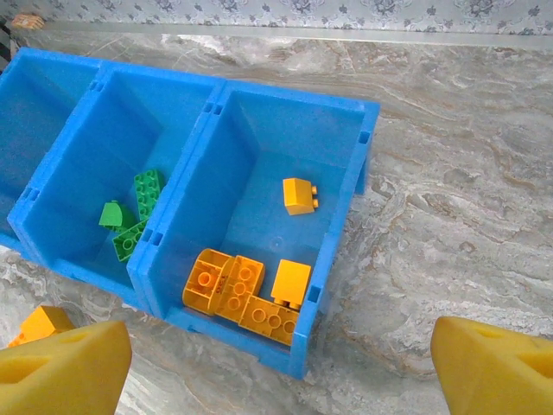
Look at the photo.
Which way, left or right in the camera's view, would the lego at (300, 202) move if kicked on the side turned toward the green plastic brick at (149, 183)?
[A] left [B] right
B
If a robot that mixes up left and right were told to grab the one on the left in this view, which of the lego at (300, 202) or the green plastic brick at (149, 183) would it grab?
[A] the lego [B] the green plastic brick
A
